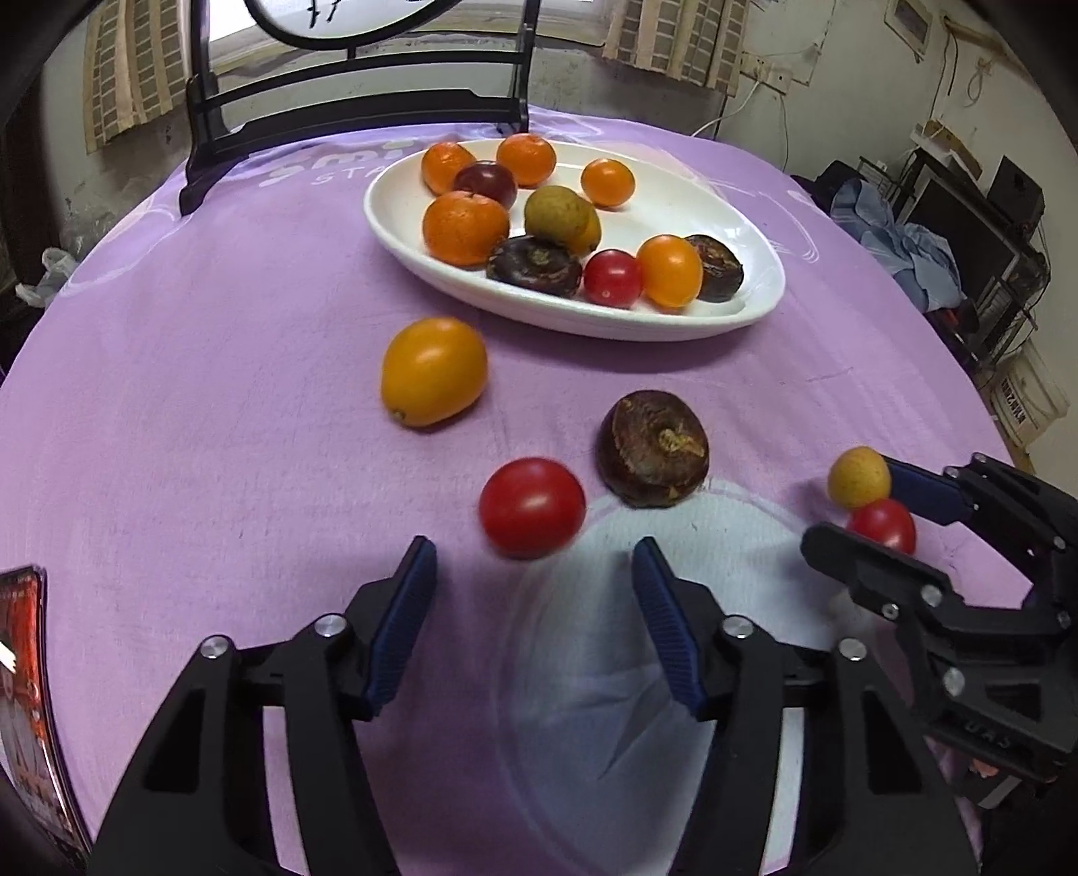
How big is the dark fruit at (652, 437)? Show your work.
True size ~ 4.1 cm
Opposite edges: (652, 390), (652, 507)
Apparent size = 507 - 390 = 117 px
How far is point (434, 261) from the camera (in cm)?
14.8
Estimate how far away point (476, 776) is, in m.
0.088
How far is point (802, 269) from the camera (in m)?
0.274
